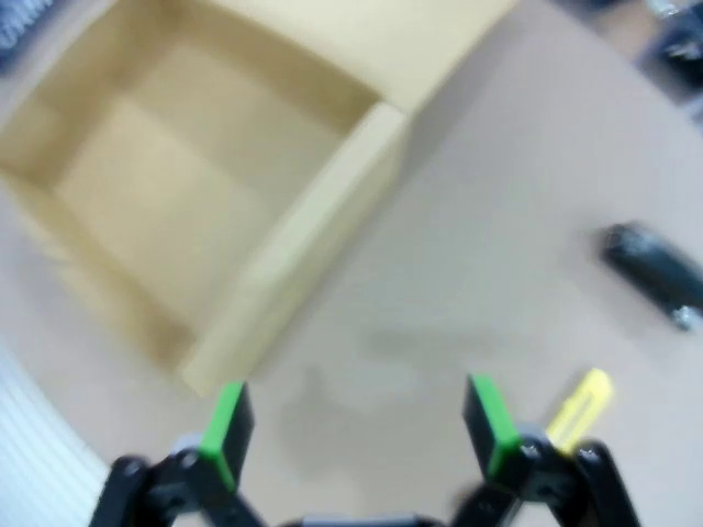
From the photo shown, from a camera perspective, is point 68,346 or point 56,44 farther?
point 56,44

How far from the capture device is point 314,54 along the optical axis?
19.9cm

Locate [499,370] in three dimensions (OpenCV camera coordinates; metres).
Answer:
(0.101, 0.068, 0.258)

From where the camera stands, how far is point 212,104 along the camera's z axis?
0.284 meters

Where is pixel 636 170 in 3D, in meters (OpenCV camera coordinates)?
(0.248, -0.089, 0.279)

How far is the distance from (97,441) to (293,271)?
0.235 m

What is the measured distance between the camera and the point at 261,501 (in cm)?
24.9

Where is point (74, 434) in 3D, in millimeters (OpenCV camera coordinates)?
(-229, 133, 252)

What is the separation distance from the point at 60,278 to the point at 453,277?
311mm

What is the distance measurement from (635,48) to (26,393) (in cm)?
68.2

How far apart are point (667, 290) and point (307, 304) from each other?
0.868ft

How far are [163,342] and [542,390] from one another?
25.4cm

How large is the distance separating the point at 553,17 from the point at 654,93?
13.0cm

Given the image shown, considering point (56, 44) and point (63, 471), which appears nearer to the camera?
point (63, 471)

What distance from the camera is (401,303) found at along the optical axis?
0.264 metres

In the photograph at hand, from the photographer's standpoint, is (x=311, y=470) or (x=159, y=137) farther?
(x=159, y=137)

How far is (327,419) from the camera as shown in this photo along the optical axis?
0.838ft

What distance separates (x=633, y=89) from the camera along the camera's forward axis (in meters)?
0.292

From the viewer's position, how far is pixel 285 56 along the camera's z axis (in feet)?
0.726

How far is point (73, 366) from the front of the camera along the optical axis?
0.262m

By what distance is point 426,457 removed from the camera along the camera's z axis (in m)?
0.251
